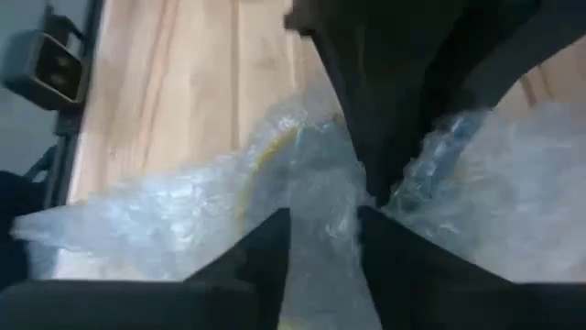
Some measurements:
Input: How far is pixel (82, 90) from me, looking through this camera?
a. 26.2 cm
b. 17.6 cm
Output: a
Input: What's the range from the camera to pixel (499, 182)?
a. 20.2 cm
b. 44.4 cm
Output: a
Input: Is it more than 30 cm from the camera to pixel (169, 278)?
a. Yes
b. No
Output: b
